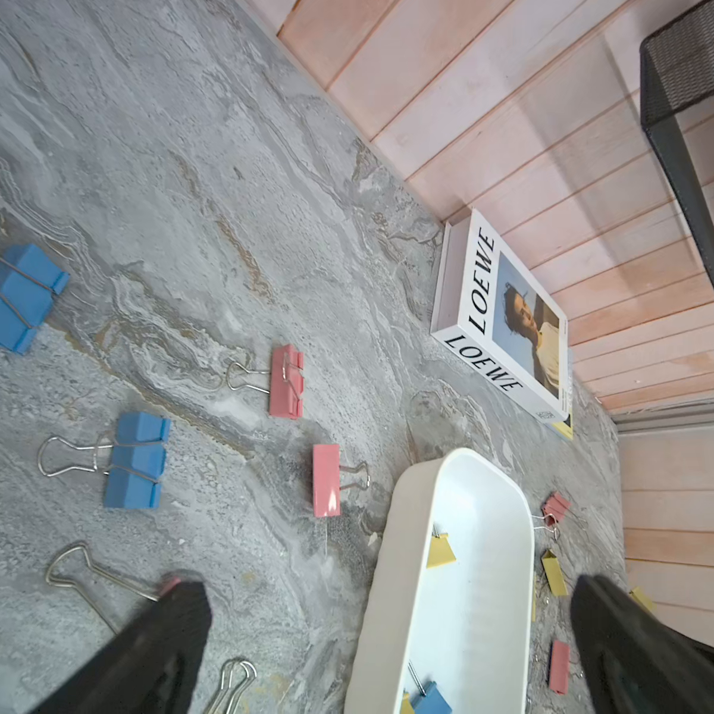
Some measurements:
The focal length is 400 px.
To be level with the pink clip at 287,380, the gripper must still advance 19.7 cm.
